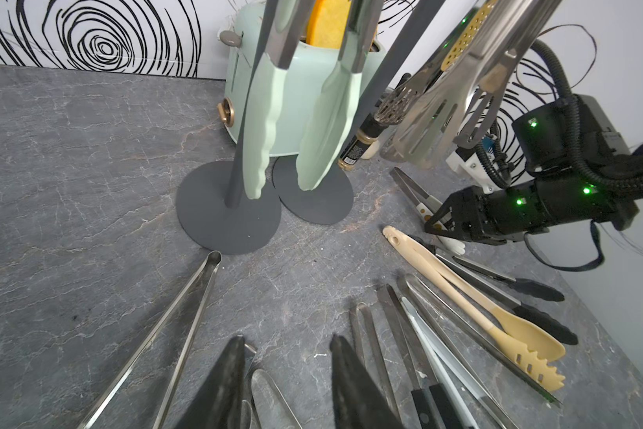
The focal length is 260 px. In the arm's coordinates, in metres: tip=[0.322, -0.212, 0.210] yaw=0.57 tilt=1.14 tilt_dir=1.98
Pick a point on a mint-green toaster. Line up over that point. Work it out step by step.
Mint-green toaster: at (313, 62)
Going straight down, the gripper lands at: (213, 384)
Offset right in the image: about 0.050 m
Offset up in the image: about 0.291 m
Image right, in the arm's axes = (cos(yaw), sin(yaw)) = (cos(0.57), sin(0.57)) = (0.842, 0.540)
Image up, in the arm's axes = (-sin(yaw), cos(yaw)) = (-0.540, 0.842)
Move = offset right * image right + offset up * image up = 0.050 * (0.842, 0.540) + 0.291 * (-0.540, 0.842) = (-0.115, 0.272) m
Target = tip + move = (0.322, -0.212) + (-0.115, 0.272) = (0.207, 0.060) m
Length of the move = sqrt((-0.115)^2 + 0.272^2) = 0.295 m
Lined up already (within 0.02 m)? 0.295 >= 0.02, so no
